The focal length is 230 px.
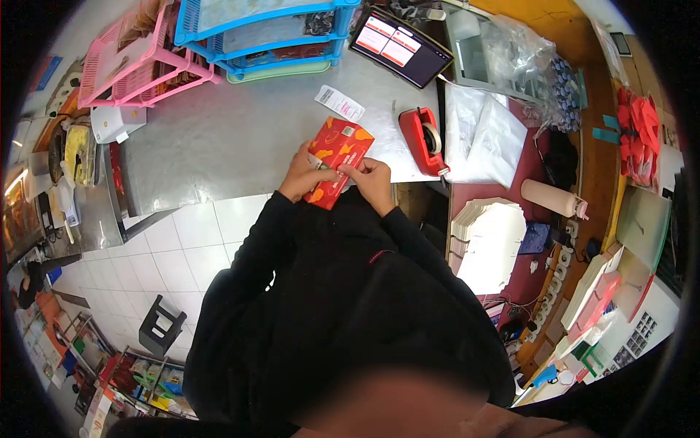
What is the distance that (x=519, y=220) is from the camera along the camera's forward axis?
2.122ft

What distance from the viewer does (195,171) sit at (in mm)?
579

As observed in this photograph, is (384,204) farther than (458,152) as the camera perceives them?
No

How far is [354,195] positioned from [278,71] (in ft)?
1.376

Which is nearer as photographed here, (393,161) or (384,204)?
(384,204)

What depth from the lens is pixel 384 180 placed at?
43.4 centimetres

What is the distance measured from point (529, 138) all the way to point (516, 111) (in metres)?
0.114

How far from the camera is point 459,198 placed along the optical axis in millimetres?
680

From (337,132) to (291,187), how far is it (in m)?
0.140

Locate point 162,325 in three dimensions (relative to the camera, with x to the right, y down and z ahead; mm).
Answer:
(-2041, 1119, 1650)

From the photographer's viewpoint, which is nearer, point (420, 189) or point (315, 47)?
point (315, 47)

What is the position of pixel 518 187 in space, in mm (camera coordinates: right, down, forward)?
(669, -143, 683)

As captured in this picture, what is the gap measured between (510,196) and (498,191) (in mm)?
77

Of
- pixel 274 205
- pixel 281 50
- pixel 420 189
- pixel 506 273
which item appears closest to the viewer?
pixel 274 205

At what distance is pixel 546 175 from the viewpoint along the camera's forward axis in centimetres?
66.9

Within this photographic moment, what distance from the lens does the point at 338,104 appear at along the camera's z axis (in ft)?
1.830

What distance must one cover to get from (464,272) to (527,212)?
437 millimetres

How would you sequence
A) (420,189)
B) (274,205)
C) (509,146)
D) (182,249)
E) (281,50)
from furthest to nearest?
(182,249) → (420,189) → (509,146) → (281,50) → (274,205)

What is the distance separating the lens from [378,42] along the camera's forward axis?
464 millimetres

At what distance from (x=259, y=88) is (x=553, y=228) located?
1.407 metres

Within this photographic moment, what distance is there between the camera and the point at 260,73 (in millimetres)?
495

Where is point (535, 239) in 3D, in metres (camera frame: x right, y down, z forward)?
(0.884, 0.072, 0.779)

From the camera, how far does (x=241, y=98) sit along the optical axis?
20.11 inches
